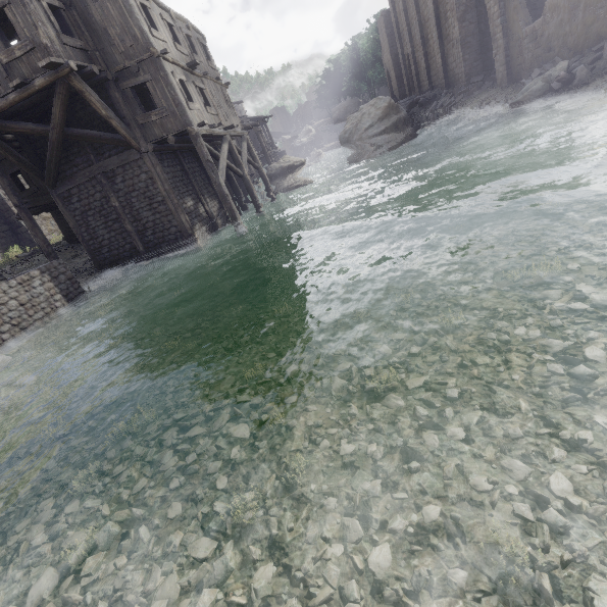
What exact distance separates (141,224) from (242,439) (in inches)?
563

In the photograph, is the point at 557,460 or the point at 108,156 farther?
the point at 108,156

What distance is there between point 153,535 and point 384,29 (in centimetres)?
5735

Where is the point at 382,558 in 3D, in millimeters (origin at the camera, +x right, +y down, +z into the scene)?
(574, 1854, 2397)

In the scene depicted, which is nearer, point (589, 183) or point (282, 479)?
point (282, 479)

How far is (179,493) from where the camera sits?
11.7 feet

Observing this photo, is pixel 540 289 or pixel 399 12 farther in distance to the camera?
pixel 399 12

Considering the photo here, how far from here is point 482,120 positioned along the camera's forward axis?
1676cm

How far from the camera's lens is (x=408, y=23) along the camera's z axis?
33.7 metres

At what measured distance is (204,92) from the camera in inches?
648

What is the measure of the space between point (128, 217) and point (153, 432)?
13.5 metres

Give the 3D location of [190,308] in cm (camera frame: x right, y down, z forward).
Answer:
(-292, 13, 851)

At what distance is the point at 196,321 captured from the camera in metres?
7.62

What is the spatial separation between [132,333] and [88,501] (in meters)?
4.93

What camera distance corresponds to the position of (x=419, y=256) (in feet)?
21.7

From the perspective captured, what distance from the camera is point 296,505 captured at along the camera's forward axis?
299cm

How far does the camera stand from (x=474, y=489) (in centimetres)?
259

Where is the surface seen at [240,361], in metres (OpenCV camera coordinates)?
(-1.05, 0.96, 5.48)

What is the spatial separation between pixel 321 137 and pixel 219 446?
78735 millimetres

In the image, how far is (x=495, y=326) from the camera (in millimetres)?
4095

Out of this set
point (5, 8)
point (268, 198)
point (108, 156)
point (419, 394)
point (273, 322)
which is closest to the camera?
point (419, 394)

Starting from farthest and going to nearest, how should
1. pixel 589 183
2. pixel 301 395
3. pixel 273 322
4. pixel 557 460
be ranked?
1. pixel 589 183
2. pixel 273 322
3. pixel 301 395
4. pixel 557 460

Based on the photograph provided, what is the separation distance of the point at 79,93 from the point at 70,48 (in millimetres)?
1514
